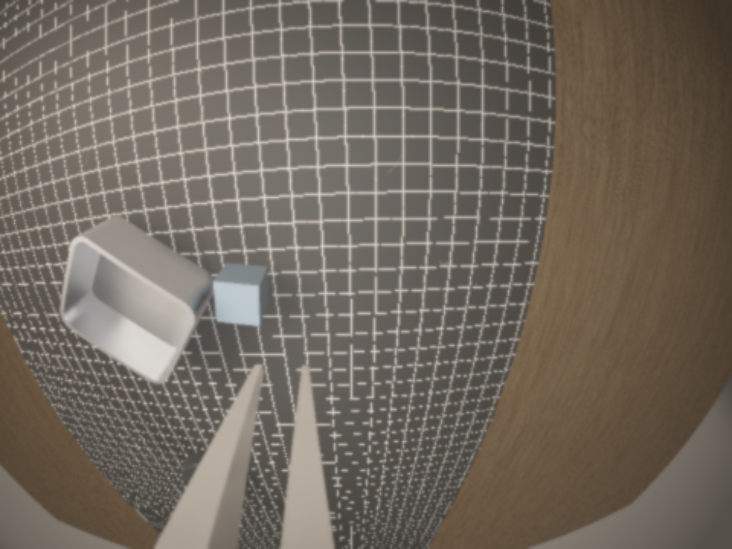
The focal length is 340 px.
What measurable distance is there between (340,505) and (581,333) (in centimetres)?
147.3

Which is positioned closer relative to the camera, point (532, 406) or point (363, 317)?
point (363, 317)

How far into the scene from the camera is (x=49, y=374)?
0.902 ft

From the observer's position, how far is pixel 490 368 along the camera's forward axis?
1.010ft

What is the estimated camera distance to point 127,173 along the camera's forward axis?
7.81 inches

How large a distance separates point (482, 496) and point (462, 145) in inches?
103.53

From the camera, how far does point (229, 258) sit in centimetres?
23.7

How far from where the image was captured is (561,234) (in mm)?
1165

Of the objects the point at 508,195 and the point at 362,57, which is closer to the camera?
the point at 362,57

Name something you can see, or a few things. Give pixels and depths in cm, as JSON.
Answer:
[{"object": "tray", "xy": [128, 302], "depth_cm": 24.1}, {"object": "cube", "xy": [241, 293], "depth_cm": 21.4}]

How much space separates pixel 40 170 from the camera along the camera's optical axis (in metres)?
0.18

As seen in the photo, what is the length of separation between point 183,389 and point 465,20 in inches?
15.81

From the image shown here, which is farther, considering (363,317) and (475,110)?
(363,317)

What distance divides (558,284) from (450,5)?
134.3cm

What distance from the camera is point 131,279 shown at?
0.762 ft

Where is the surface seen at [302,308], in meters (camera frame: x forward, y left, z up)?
(0.260, 0.050, -0.027)

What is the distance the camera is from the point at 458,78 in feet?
0.64

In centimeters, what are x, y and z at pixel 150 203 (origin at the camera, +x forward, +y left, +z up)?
(21.1, 16.0, 5.4)
